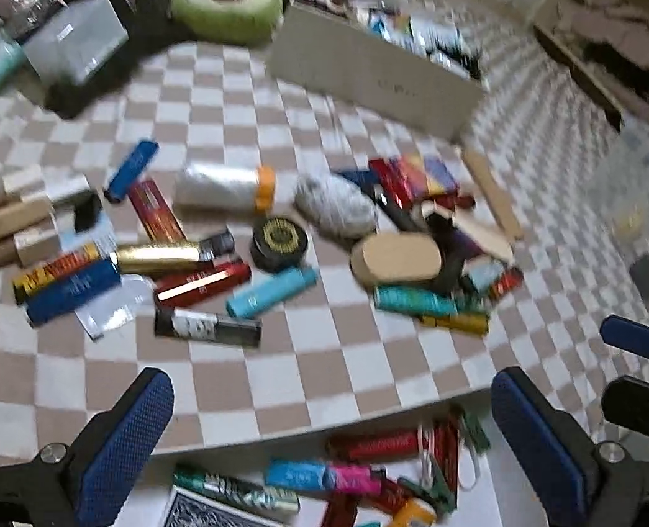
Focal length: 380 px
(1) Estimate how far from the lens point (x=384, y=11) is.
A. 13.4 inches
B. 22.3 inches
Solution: B
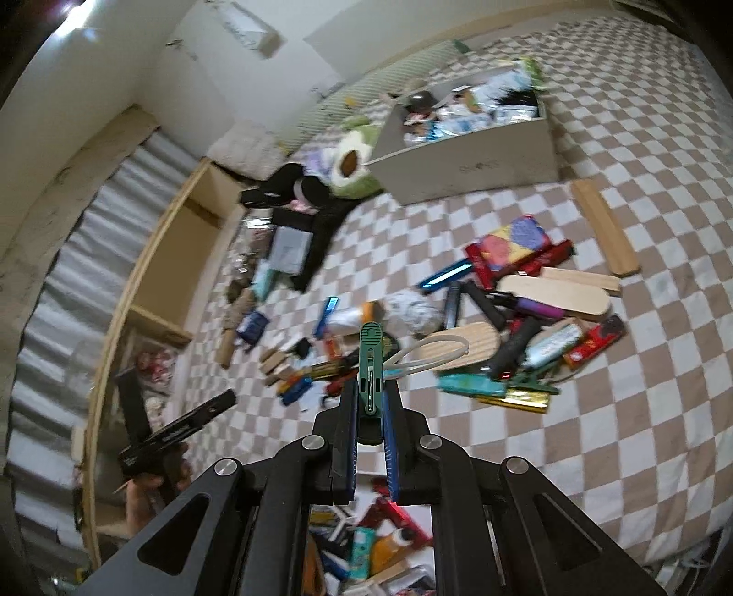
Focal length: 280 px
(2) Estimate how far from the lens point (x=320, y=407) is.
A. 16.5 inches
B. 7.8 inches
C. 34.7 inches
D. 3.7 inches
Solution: A
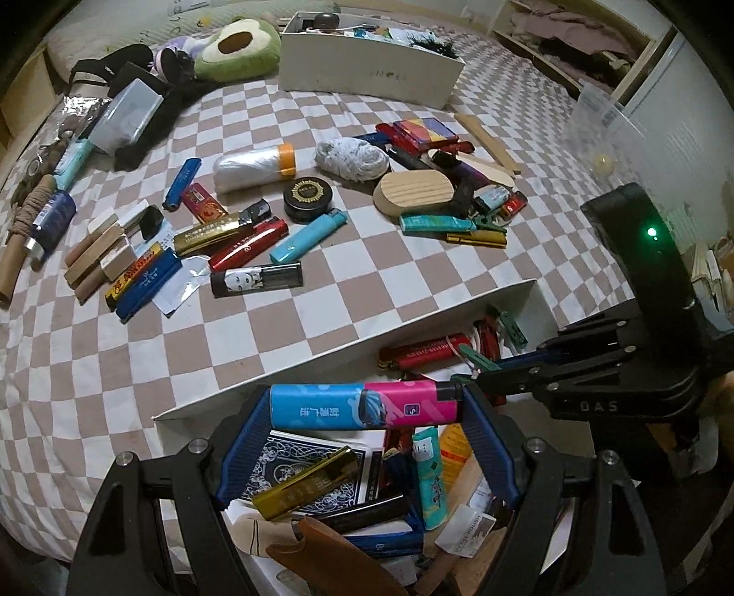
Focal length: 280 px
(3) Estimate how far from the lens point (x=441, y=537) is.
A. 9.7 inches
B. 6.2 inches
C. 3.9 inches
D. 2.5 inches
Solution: B
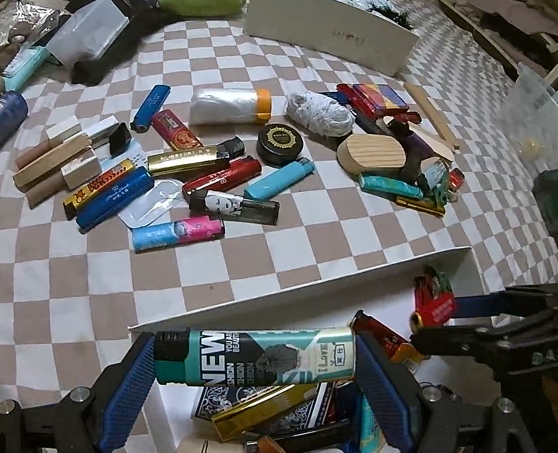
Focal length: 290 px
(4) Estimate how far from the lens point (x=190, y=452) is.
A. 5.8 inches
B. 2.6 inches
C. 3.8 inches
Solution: A
